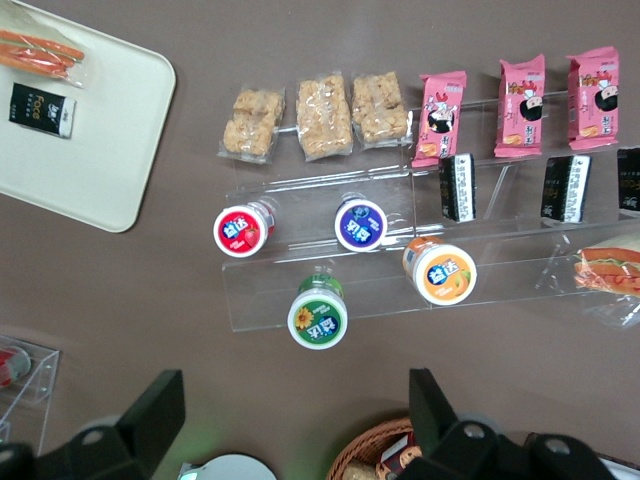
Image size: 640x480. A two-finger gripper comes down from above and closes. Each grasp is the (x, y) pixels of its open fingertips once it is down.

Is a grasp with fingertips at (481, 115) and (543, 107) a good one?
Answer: Yes

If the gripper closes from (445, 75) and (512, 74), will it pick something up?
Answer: No

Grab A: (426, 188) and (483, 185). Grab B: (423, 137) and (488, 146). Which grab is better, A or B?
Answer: A

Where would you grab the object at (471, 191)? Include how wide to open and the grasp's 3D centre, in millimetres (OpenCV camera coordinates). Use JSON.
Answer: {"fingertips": [[431, 186], [477, 187]], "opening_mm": 54, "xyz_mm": [152, -62, 449]}

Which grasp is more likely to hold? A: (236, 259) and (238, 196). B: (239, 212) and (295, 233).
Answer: A

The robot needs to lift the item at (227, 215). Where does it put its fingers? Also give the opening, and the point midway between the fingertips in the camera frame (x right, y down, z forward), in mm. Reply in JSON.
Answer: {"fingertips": [[228, 198], [264, 258]], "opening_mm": 77, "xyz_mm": [-87, -13, 433]}

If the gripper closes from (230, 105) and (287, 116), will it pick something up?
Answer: Yes

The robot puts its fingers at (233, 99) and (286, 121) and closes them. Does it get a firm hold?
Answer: Yes

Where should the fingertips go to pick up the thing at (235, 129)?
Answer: [[223, 121], [283, 141]]

